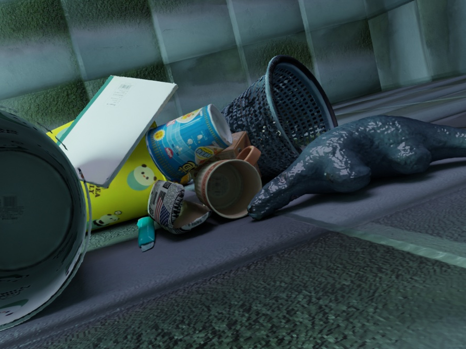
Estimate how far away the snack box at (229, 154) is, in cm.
82.5
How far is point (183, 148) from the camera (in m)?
0.691
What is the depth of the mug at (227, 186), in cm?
71.8
